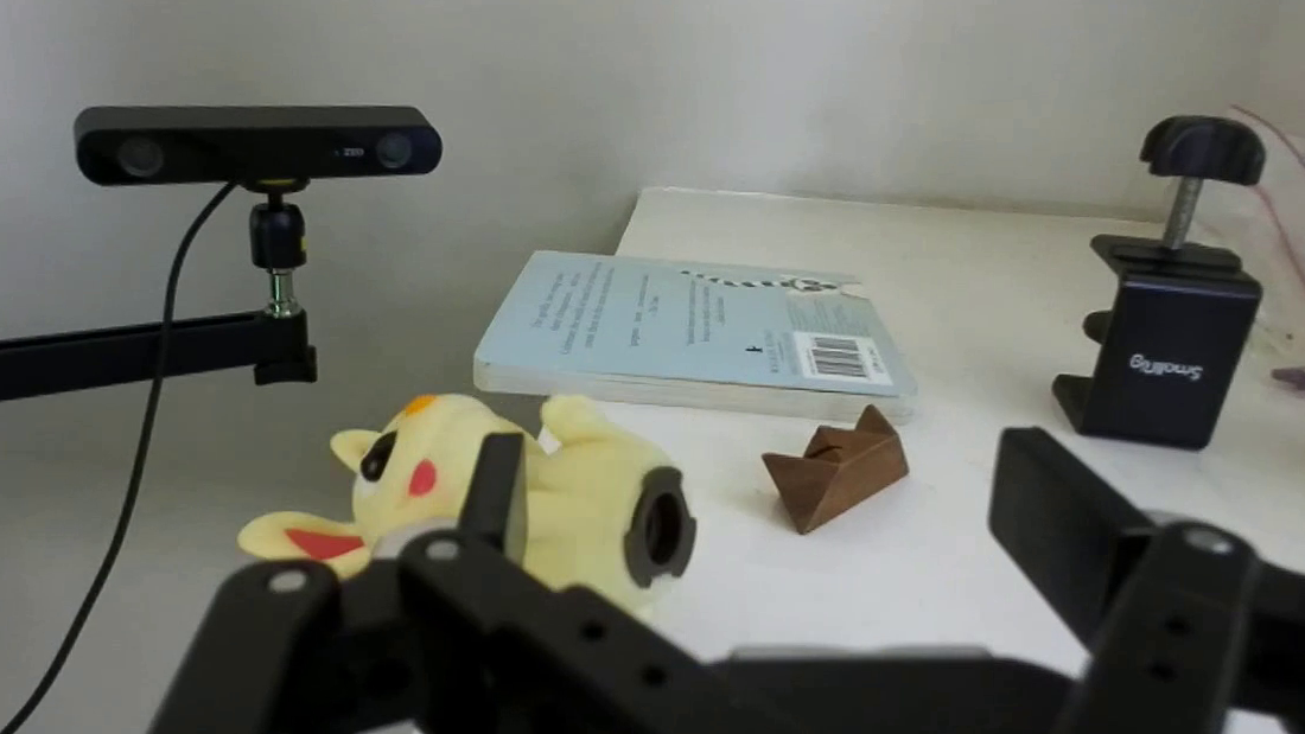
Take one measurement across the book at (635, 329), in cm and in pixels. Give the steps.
True size: about 18.9 cm
Opposite edges: (493, 318), (900, 352)
Size in the image = sqrt((900 - 493)^2 + (352 - 318)^2) = 408 px
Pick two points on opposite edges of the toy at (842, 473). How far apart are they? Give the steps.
True size: about 2.9 cm
Opposite edges: (819, 427), (857, 503)
Size in the image = sqrt((857 - 819)^2 + (503 - 427)^2) = 85 px
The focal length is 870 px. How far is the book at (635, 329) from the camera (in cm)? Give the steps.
Depth = focal length * true size / size in the image = 870 * 18.9 / 408 = 40.3 cm
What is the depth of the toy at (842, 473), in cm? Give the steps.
Depth = focal length * true size / size in the image = 870 * 2.9 / 85 = 29.7 cm
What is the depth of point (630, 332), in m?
0.408
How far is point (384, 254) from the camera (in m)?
0.838
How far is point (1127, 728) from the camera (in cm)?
7.6
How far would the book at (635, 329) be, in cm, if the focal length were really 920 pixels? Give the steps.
Depth = focal length * true size / size in the image = 920 * 18.9 / 408 = 42.6 cm
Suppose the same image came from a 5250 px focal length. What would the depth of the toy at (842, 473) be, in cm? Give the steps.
Depth = focal length * true size / size in the image = 5250 * 2.9 / 85 = 179.1 cm
